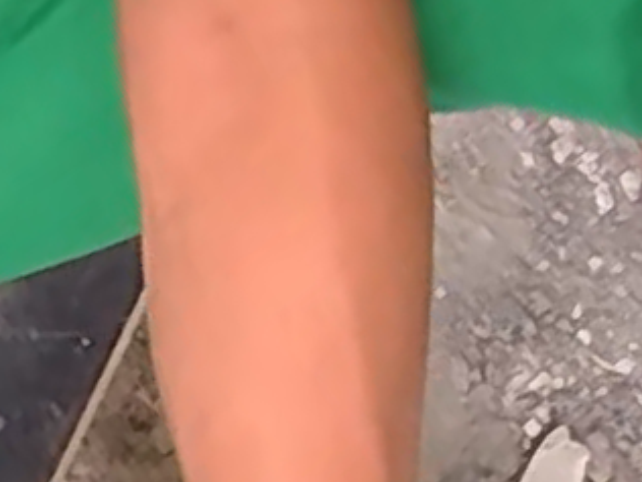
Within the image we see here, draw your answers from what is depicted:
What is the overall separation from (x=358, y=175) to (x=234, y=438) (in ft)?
0.239

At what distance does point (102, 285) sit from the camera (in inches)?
20.77

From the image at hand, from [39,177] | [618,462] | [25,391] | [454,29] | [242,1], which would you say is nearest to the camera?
[242,1]

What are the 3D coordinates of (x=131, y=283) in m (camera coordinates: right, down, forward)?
(-0.076, 0.017, 0.525)

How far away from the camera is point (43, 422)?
1.669ft

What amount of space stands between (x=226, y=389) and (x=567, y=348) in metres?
0.369

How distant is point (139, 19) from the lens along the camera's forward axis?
0.976 feet

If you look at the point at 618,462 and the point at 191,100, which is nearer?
the point at 191,100

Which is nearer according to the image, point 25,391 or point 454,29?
point 454,29

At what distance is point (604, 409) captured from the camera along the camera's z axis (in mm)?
639

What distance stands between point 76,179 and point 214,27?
0.483ft

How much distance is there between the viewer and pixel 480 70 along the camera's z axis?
1.153 feet

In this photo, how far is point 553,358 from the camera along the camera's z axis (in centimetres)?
65.0

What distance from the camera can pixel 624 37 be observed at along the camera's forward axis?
1.126 feet

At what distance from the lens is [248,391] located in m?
0.312

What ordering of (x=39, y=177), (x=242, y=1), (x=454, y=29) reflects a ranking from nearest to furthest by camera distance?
1. (x=242, y=1)
2. (x=454, y=29)
3. (x=39, y=177)

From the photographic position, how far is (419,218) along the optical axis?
31.3 cm

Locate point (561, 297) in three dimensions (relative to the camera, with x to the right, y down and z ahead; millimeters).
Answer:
(126, 30, 666)

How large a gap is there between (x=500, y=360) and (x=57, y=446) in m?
0.242

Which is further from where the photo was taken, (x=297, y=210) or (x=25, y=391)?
(x=25, y=391)

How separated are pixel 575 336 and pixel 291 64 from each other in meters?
0.403

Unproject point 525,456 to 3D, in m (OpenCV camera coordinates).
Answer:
(0.099, 0.104, 0.621)

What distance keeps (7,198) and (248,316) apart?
14.1cm
